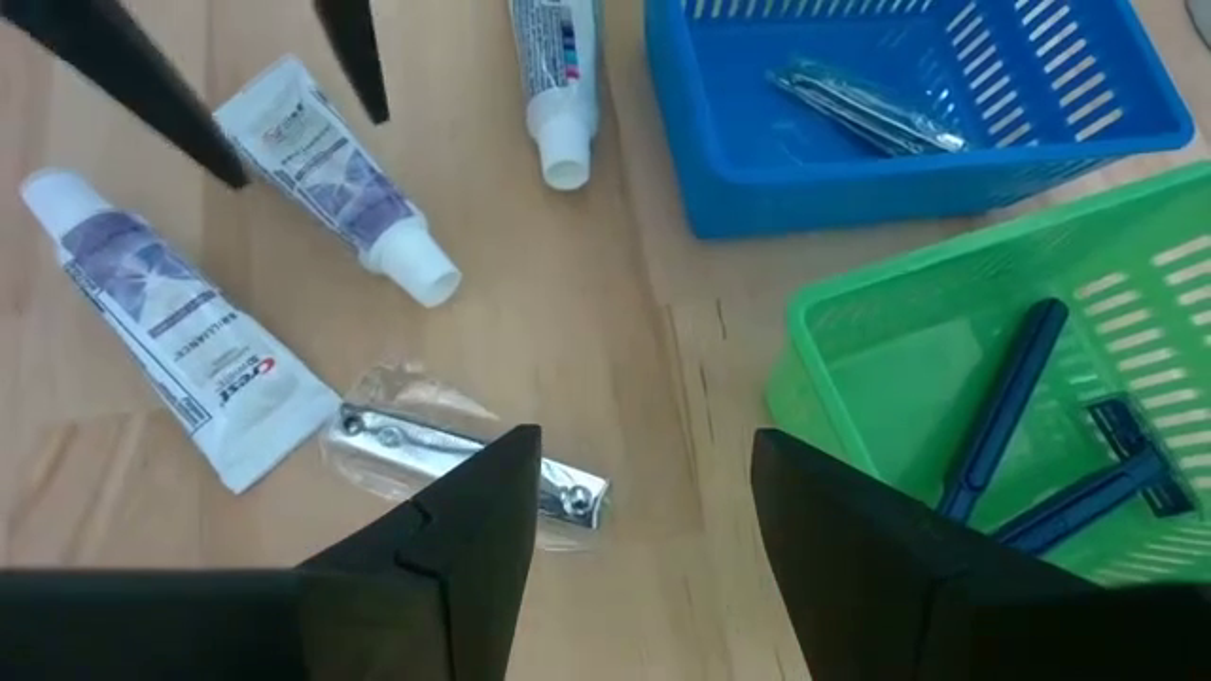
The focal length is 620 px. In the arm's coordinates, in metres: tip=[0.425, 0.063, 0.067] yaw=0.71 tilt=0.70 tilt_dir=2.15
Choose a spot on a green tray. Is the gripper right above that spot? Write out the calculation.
Green tray: at (901, 328)
Spot straight below the gripper: (609, 491)
Error right in the picture ≈ 0.095 m
Error up in the picture ≈ 0.052 m
Picture right, in the arm's axes = (cos(yaw), sin(yaw)) = (cos(0.71), sin(0.71)) = (0.758, 0.652)
Picture up, in the arm's axes = (-sin(yaw), cos(yaw)) = (-0.652, 0.758)
Move = error right × picture right + error up × picture up = 0.095 × (0.758, 0.652) + 0.052 × (-0.652, 0.758) = (0.038, 0.101) m
Goal = tip + move = (0.425, 0.063) + (0.038, 0.101) = (0.463, 0.164) m
Length of the move = √(0.038² + 0.101²) = 0.108 m
Lined up (within 0.02 m)? 0.108 ≥ 0.02, so no
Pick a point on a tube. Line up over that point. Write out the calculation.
Tube: at (284, 125)
Spot straight below the gripper: (609, 491)
Error right in the picture ≈ -0.105 m
Error up in the picture ≈ 0.111 m
Picture right, in the arm's axes = (cos(yaw), sin(yaw)) = (cos(0.71), sin(0.71)) = (0.758, 0.652)
Picture up, in the arm's axes = (-sin(yaw), cos(yaw)) = (-0.652, 0.758)
Move = error right × picture right + error up × picture up = -0.105 × (0.758, 0.652) + 0.111 × (-0.652, 0.758) = (-0.152, 0.016) m
Goal = tip + move = (0.425, 0.063) + (-0.152, 0.016) = (0.273, 0.079) m
Length of the move = √((-0.152)² + 0.016²) = 0.153 m
Lined up before moving (within 0.02 m)? 0.153 ≥ 0.02, so no
